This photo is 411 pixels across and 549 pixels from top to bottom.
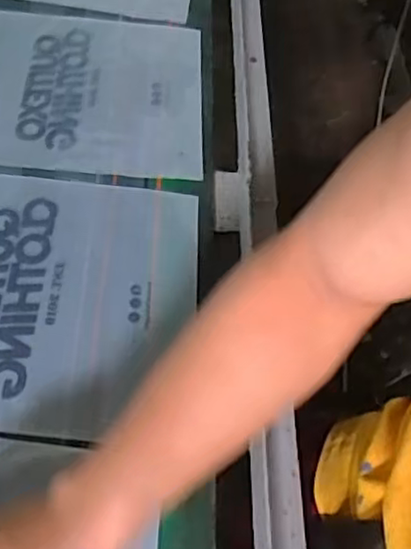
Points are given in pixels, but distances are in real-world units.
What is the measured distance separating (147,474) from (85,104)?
1.394ft

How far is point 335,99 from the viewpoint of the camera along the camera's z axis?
77.52 inches

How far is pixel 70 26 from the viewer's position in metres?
0.750

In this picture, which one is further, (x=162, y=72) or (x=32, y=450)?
(x=162, y=72)

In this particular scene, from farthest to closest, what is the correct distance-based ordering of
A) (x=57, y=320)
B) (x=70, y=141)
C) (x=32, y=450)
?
(x=70, y=141) → (x=57, y=320) → (x=32, y=450)

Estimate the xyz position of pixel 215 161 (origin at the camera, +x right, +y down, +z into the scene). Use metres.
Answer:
(0.010, -0.123, 0.690)

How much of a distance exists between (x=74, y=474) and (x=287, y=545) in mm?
193

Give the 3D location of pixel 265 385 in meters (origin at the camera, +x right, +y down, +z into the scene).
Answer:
(0.035, 0.067, 0.423)

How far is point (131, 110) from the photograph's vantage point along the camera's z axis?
692 mm

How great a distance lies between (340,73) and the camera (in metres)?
2.003

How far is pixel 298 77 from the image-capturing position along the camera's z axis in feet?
6.505

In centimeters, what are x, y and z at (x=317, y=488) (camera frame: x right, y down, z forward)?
(8.8, 17.1, 57.2)

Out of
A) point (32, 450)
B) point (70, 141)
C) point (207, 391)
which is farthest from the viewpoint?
point (70, 141)

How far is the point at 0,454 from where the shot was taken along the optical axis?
49.8cm

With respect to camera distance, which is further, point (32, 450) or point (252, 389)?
point (32, 450)

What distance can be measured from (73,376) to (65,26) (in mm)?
441

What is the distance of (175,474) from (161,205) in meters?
0.300

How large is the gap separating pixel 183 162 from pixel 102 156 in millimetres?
85

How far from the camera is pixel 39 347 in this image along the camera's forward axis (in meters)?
0.550

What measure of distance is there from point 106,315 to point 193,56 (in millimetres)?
359

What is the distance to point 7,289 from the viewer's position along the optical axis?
1.859 feet

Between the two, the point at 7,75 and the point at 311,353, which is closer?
the point at 311,353

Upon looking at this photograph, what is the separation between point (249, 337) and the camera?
0.419 meters
